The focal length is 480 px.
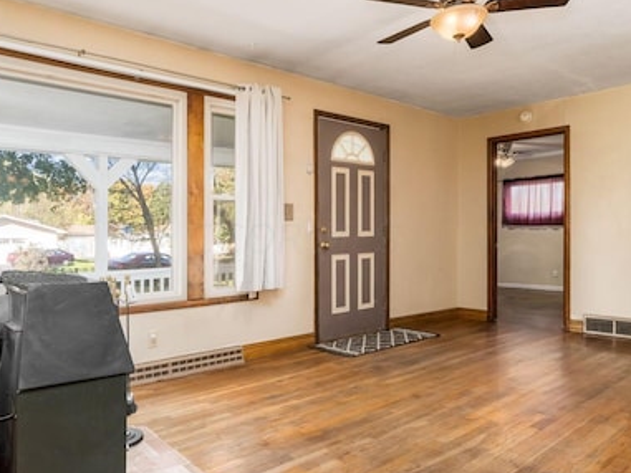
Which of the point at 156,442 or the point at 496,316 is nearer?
the point at 156,442

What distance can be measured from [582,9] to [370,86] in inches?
83.5

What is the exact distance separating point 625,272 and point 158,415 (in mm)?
4864

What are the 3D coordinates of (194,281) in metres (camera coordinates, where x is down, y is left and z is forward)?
(0.38, 1.02, 3.93)

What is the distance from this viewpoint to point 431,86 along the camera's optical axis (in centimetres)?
510

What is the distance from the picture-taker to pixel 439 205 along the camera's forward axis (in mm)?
6293

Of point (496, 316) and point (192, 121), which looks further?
point (496, 316)

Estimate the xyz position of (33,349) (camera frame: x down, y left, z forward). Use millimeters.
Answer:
(405, 1009, 1655)

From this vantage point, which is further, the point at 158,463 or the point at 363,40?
the point at 363,40

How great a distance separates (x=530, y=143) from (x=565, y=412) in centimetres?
580

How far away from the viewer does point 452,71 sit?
15.2ft

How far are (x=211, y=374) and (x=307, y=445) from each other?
4.91 ft

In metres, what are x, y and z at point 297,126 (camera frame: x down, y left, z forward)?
(-1.08, 0.19, 4.68)

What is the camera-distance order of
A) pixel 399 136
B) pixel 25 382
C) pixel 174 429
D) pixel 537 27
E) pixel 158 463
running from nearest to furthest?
pixel 25 382 < pixel 158 463 < pixel 174 429 < pixel 537 27 < pixel 399 136

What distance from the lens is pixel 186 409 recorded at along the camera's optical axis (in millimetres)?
3020

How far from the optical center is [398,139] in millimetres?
5732

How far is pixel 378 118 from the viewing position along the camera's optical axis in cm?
549

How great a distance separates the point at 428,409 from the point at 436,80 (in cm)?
327

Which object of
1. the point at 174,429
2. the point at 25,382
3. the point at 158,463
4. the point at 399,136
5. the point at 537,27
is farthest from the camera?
the point at 399,136

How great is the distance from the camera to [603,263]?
5.32m

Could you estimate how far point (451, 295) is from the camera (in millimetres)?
6466

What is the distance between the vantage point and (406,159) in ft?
19.1

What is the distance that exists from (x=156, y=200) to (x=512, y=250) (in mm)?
7649
